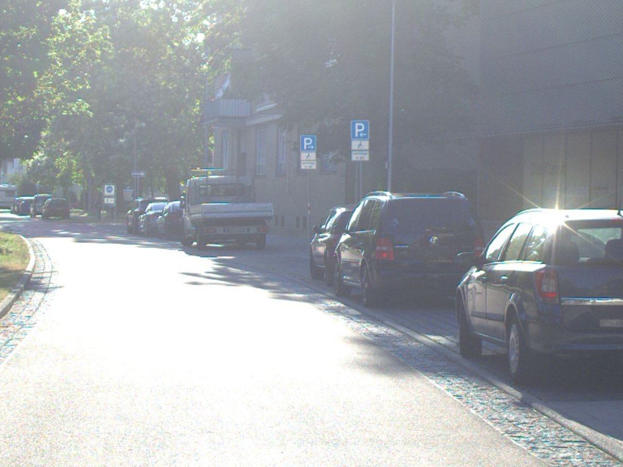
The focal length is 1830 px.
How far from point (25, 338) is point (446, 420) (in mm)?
7516

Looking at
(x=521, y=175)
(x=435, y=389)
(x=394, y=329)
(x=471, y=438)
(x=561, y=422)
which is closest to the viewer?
(x=471, y=438)

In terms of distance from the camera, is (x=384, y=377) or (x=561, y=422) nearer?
(x=561, y=422)

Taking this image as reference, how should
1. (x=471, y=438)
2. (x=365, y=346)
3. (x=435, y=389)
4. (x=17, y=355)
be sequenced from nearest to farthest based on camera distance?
(x=471, y=438) → (x=435, y=389) → (x=17, y=355) → (x=365, y=346)

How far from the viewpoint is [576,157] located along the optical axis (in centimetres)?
4905

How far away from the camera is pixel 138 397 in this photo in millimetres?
13918

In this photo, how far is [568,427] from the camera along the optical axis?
44.0 ft

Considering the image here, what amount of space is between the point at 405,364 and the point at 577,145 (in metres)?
32.1

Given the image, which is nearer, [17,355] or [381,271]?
[17,355]

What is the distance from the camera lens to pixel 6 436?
469 inches

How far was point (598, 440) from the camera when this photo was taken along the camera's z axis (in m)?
12.6

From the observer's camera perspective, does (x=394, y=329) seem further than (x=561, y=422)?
Yes

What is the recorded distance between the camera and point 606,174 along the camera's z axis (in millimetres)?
47197

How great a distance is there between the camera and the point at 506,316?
16.8 meters

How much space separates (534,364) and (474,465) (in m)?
4.54

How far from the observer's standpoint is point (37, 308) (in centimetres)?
2455

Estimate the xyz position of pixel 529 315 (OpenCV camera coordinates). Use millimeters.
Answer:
(1900, 709, 16043)

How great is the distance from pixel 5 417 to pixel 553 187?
3884 cm

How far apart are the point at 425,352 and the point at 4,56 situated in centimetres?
1556

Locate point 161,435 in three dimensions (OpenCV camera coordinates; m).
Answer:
(-0.98, 1.31, 11.92)

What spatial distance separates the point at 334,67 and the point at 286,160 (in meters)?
18.2

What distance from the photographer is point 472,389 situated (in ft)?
51.7

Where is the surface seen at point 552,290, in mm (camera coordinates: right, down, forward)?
(1986, 466, 15145)
